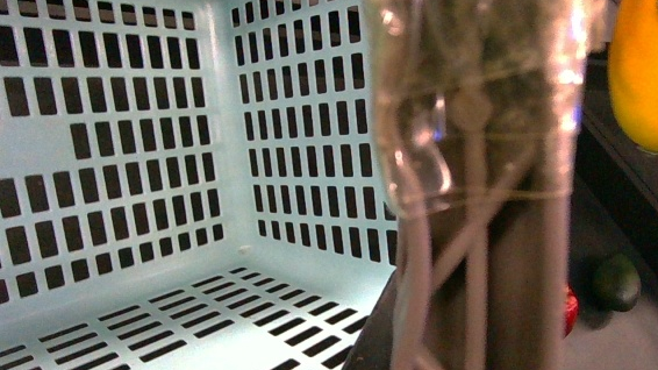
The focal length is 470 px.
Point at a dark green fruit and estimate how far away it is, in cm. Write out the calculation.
Position in the image: (617, 283)
Endpoints: (594, 295), (639, 273)
Size in the image = √((639 − 594)² + (295 − 273)²) = 50 px
Physical size ≈ 7.5 cm
Depth = focal length × physical size ÷ size in the image = 470 × 7.5 ÷ 50 = 70.5 cm
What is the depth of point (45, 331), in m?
0.268
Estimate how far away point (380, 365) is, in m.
0.076
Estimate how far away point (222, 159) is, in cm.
34.8
